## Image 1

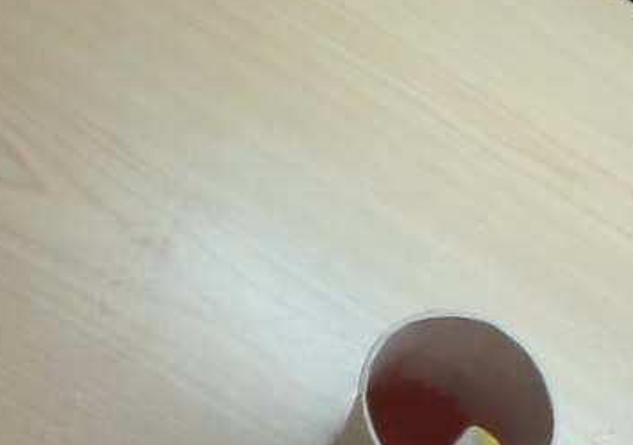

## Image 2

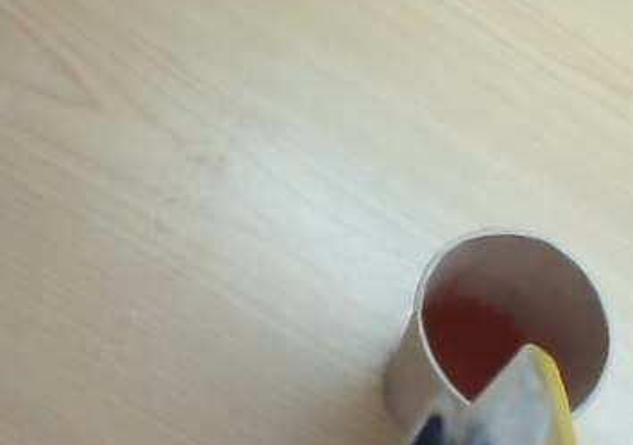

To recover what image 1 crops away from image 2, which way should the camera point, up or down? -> down
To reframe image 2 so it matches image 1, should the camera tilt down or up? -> up
